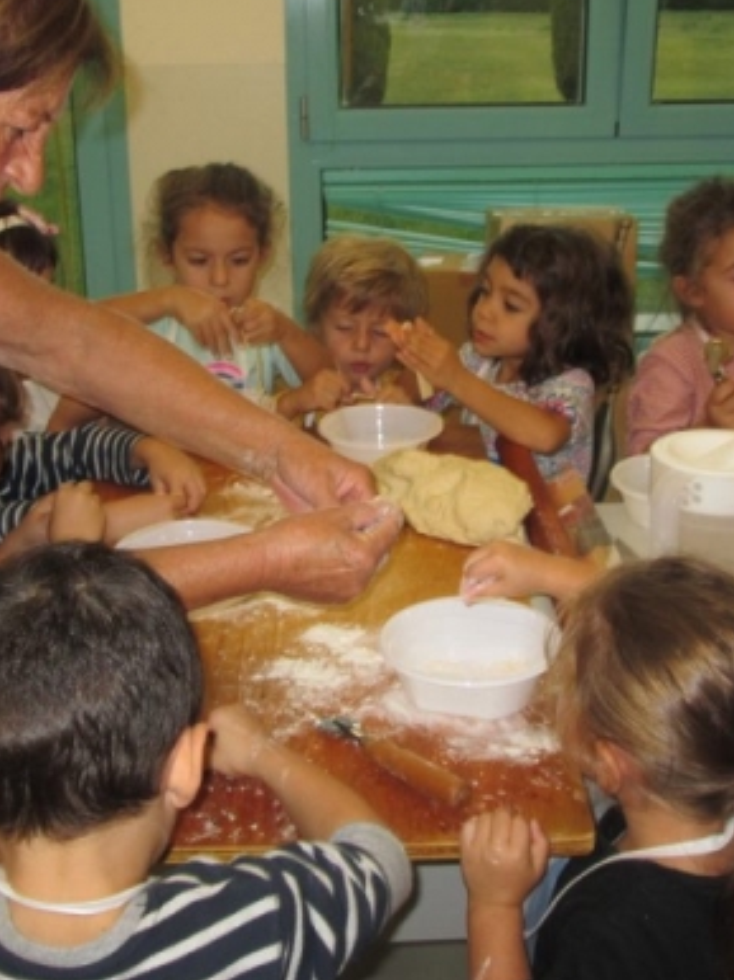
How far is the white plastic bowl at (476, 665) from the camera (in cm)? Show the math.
Opposite edges: (380, 646), (552, 646)
True size ≈ 23.6 cm
Size in pixels = 552 - 380 = 172 px
Focal length ≈ 1210 px
Depth = focal length * true size / size in pixels = 1210 * 23.6 / 172 = 166.0 cm
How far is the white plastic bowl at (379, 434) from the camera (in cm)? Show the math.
Opposite edges: (316, 430), (442, 430)
True size ≈ 25.5 cm
Size in pixels = 442 - 316 = 126 px
Depth = focal length * true size / size in pixels = 1210 * 25.5 / 126 = 244.9 cm
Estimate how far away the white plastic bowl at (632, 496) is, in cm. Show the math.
Opposite edges: (642, 454), (642, 529)
True size ≈ 13.4 cm
Size in pixels = 529 - 454 = 75 px
Depth = focal length * true size / size in pixels = 1210 * 13.4 / 75 = 216.2 cm
